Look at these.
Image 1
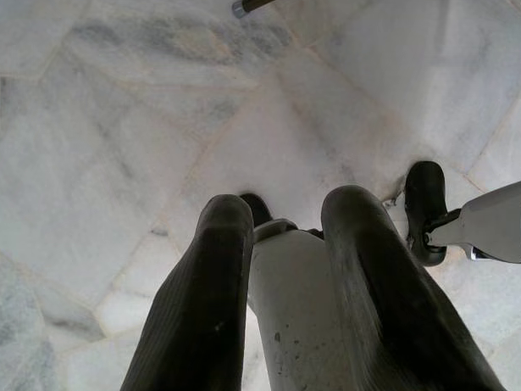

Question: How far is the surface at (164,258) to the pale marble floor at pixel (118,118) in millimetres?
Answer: approx 268 millimeters

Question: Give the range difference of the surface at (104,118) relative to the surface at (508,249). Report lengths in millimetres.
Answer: It's 218 millimeters deeper.

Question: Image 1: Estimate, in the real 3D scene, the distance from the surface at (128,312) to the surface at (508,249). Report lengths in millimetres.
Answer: They're about 615 millimeters apart.

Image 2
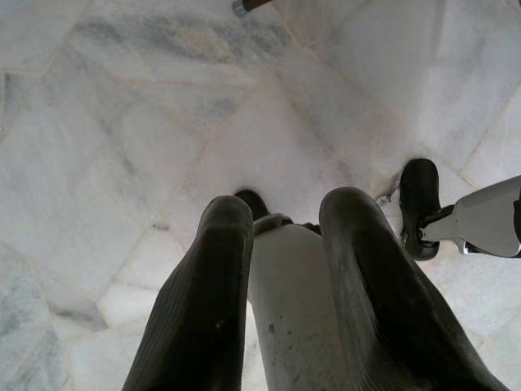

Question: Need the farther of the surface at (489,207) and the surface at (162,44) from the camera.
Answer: The surface at (162,44) is further.

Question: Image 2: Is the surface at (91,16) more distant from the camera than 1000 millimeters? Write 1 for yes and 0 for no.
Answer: 0

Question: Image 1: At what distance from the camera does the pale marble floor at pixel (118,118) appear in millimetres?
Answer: 620 millimeters.

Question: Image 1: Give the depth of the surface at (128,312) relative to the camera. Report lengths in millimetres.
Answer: The surface at (128,312) sits about 644 millimeters away.

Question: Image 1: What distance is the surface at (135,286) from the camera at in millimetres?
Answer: Roughly 640 millimeters.

